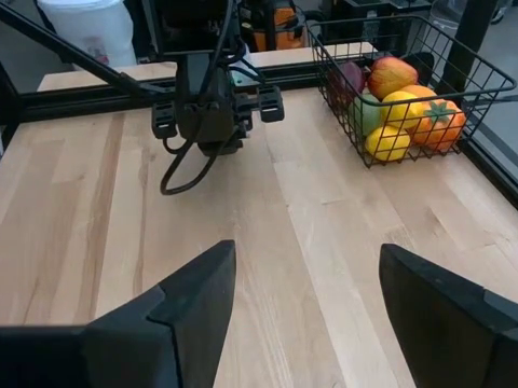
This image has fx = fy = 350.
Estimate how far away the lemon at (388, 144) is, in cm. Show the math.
True span ≈ 5.9 cm
Endpoints: (367, 137), (406, 150)
Span in the image = √((406 − 367)² + (150 − 137)²) = 41 px
Depth = focal length × true span / span in the image = 350 × 5.9 / 41 = 50.4 cm
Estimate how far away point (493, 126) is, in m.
2.08
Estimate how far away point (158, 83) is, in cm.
67.6
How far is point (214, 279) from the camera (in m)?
0.08
